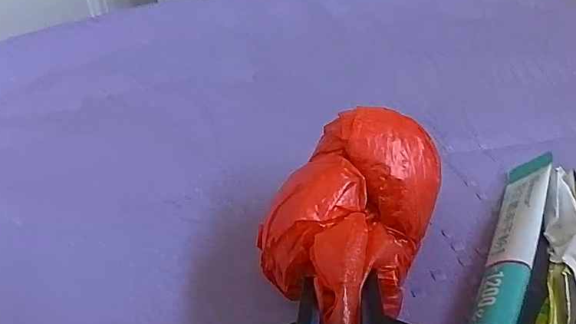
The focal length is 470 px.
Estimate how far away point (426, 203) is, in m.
0.136
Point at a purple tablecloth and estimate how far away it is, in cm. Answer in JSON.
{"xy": [24, 196], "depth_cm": 18.3}
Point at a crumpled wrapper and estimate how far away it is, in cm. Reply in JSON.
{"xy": [574, 272], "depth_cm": 13.5}
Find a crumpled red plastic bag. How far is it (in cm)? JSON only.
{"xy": [363, 187], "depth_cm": 12.8}
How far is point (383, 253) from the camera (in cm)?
11.9
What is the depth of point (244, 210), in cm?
17.9
